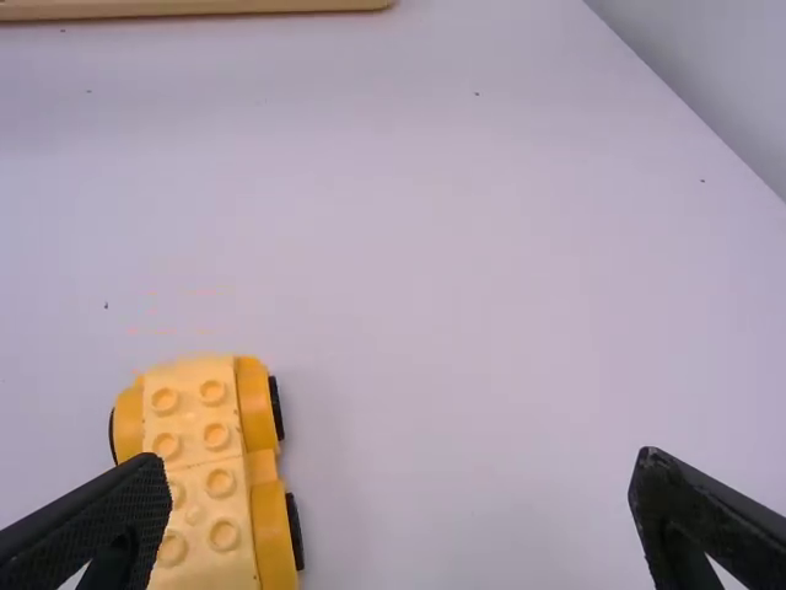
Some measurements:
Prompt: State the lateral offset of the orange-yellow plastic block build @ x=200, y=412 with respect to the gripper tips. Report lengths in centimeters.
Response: left by 6.9 cm

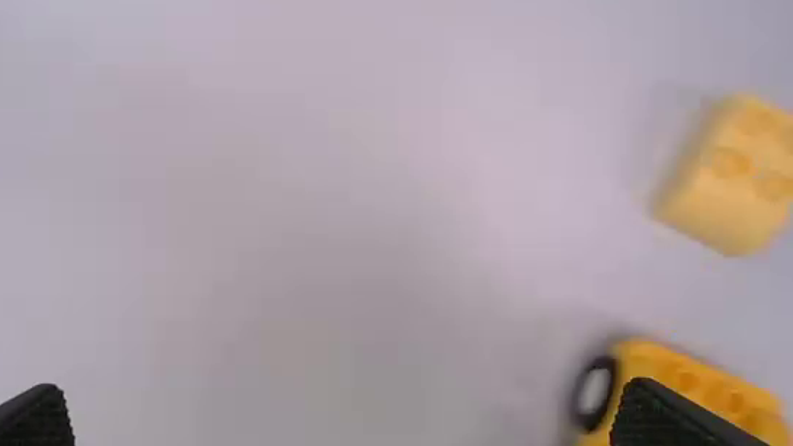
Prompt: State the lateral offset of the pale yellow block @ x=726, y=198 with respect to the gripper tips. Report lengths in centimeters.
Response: right by 12.9 cm

